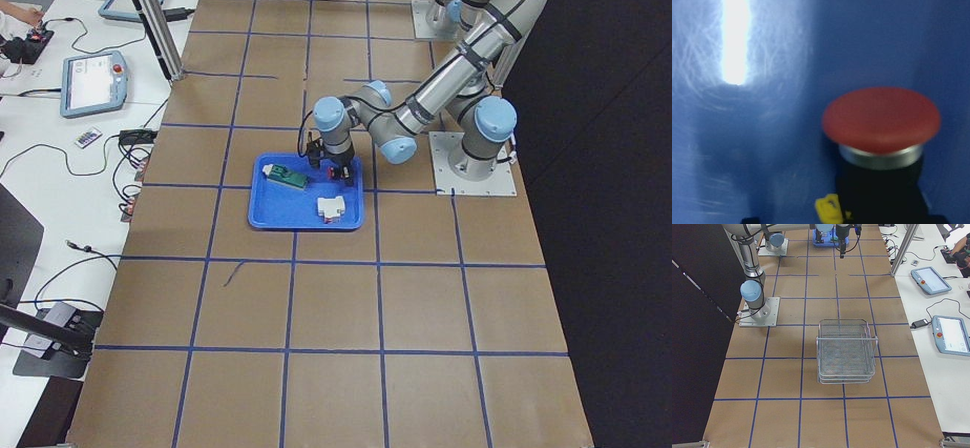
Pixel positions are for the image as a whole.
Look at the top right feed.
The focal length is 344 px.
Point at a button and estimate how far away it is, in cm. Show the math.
Position in the image: (880, 121)
Edge pixels: (822, 120), (940, 120)
Apparent size = 940 - 822 = 118 px
Real size ~ 4.0 cm
Distance from the camera = focal length * real size / apparent size = 344 * 4.0 / 118 = 11.7 cm
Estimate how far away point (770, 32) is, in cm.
12.5
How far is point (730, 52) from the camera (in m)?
0.126
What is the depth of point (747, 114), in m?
0.136
